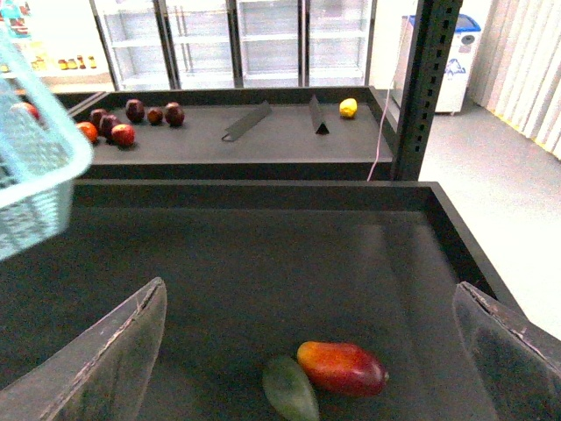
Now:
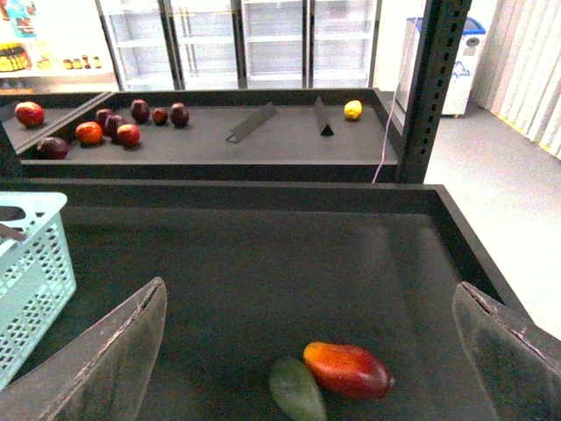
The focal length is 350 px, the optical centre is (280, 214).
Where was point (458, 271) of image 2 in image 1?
[453, 268]
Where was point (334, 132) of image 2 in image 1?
[329, 130]
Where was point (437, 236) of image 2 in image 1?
[432, 233]
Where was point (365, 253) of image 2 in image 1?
[360, 250]
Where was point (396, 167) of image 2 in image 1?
[391, 165]
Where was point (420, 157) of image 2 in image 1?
[414, 154]
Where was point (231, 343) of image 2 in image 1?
[226, 342]
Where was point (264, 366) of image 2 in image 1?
[258, 364]
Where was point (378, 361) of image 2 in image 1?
[372, 359]
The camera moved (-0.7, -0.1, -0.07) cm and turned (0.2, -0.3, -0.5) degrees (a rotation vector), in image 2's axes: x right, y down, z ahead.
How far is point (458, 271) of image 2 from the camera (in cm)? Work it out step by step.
Same point in image 1: (453, 268)
Lens distortion: small
Without the rotation = (453, 268) rotated by (-0.2, 0.3, 0.5) degrees = (455, 271)
Shift in x = 455 - 458 = -3 px, too small to triangulate
Depth: about 68.5 cm
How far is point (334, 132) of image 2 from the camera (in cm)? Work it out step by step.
Same point in image 1: (329, 130)
Lens distortion: small
Without the rotation = (329, 130) rotated by (-0.2, 0.3, 0.5) degrees = (332, 132)
Shift in x = 332 - 334 = -2 px, too small to triangulate
Depth: about 127.2 cm
